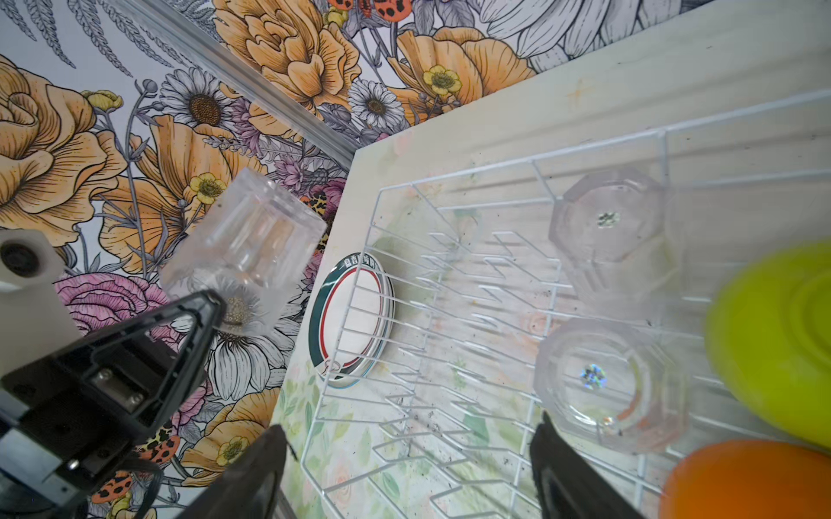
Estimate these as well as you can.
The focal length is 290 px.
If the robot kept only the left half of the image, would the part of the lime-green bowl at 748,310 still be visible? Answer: no
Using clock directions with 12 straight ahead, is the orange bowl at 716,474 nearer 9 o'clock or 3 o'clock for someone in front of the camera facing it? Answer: 9 o'clock
